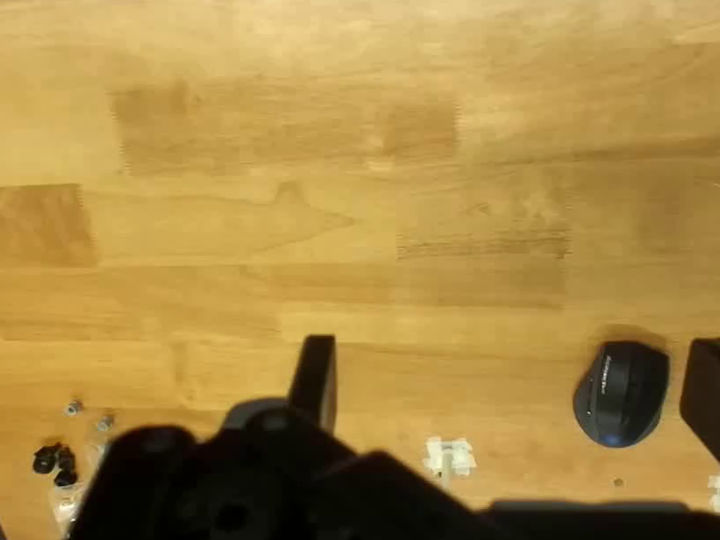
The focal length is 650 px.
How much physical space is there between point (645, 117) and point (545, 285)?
0.477 ft

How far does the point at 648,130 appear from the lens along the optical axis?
45.3cm

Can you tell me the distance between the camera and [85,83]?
523mm

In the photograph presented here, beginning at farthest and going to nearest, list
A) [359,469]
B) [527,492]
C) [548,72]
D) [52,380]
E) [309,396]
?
[52,380] → [527,492] → [548,72] → [309,396] → [359,469]

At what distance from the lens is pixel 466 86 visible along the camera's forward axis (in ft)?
1.527

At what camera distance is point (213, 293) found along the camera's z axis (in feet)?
1.905

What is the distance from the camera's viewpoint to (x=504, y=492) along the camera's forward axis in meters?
0.611

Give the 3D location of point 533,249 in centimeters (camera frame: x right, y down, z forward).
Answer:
(13.6, -1.6, 50.5)

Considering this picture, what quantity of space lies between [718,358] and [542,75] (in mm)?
351

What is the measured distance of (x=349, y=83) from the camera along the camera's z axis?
481 mm

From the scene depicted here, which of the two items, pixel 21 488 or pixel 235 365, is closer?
pixel 235 365

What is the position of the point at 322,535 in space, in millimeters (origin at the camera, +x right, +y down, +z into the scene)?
(-6, 39, 96)

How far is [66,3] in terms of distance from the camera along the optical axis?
0.499 m

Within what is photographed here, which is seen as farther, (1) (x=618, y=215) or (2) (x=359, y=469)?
(1) (x=618, y=215)

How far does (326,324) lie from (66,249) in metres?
0.242

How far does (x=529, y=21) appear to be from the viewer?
0.440 metres

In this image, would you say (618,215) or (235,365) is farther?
(235,365)

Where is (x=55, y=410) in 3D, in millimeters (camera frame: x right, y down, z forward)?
(-312, 145, 678)

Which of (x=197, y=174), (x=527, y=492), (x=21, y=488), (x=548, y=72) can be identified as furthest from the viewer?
(x=21, y=488)

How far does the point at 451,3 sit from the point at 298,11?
0.356 ft

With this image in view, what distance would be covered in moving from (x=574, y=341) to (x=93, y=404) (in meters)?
0.471

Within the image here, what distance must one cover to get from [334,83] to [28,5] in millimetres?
240

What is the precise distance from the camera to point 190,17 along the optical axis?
48.5 centimetres
